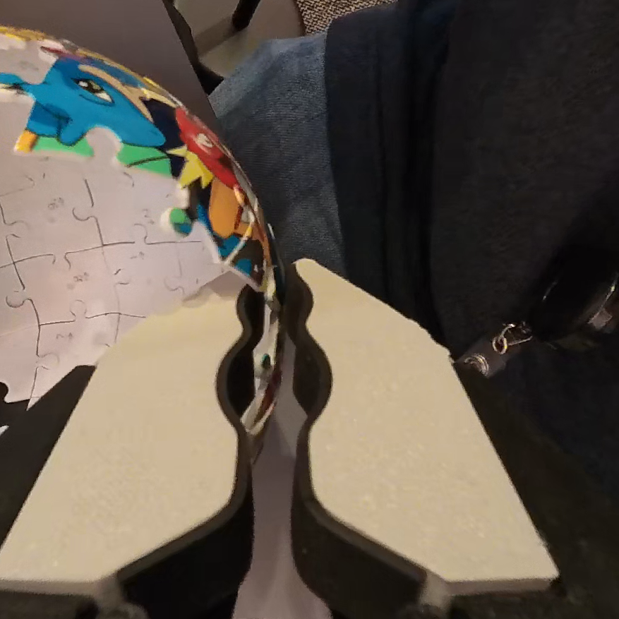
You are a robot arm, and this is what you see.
**What depth does the camera see the half-built puzzle ball located at (53, 224) at?**
139 mm

**Find the distance between the surface at (0, 80) and the camera.**
107 mm

**When you look at this picture and think about how far things are from the camera, which would you say is nearer, the surface at (130, 537) or the surface at (610, 134)?**
the surface at (130, 537)

